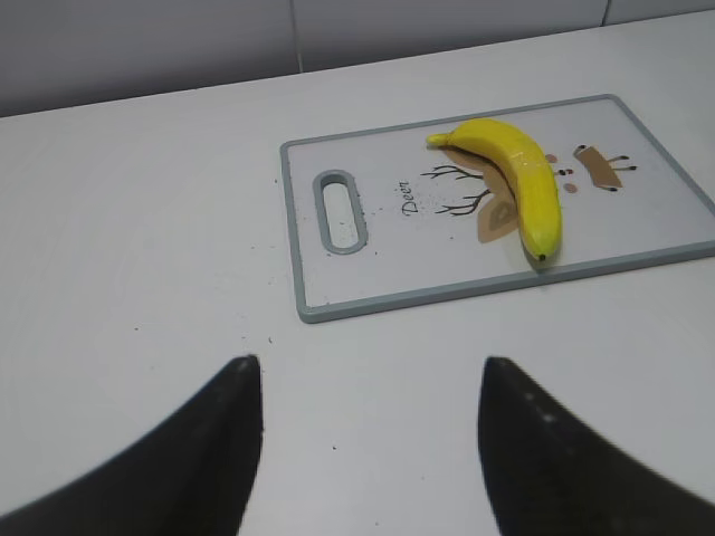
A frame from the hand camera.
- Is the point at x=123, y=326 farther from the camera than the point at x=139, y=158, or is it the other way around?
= point at x=139, y=158
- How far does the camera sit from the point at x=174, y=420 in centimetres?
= 9.0
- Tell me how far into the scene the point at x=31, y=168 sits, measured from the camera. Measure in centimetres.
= 56.4
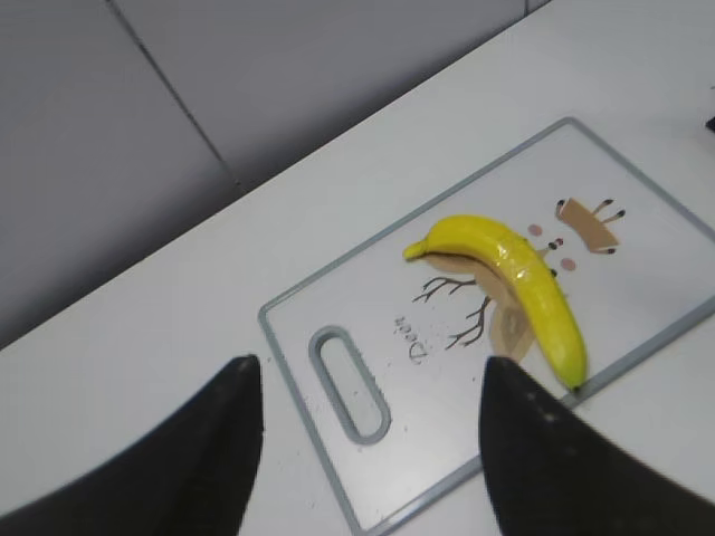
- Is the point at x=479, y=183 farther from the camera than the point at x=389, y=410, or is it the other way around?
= point at x=479, y=183
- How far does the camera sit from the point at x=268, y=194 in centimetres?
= 60.8
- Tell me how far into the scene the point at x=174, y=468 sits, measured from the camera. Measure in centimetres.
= 7.5
